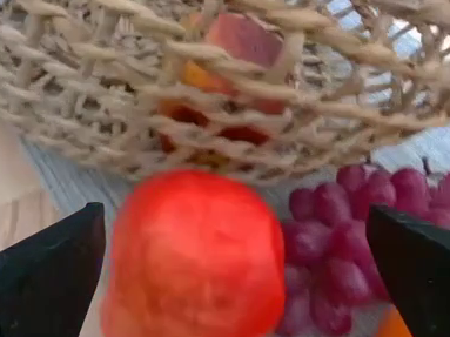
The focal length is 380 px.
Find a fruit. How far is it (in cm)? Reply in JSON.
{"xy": [194, 302], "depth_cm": 10.9}
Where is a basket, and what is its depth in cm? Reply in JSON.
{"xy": [74, 44], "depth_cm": 13.4}
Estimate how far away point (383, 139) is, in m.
0.166
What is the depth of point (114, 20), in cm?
12.7
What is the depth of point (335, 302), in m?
0.151
